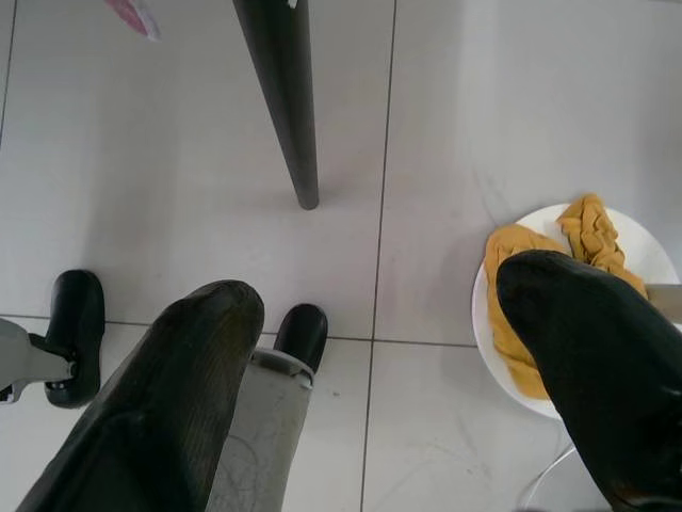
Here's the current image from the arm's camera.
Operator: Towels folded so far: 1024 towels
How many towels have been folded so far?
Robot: 1024 towels
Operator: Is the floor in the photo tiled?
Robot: Yes, the floor is made of pale tiles with dark lines between them.
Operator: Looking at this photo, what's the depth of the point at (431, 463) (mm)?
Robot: approximately 619mm
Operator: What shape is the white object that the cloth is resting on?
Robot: Round
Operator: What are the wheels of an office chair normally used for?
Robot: They let the chair roll easily across the floor.
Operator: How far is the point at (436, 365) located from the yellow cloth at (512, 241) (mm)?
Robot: approximately 207mm
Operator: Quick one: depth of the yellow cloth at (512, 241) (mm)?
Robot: approximately 587mm
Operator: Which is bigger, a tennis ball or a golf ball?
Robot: A tennis ball is bigger than a golf ball.
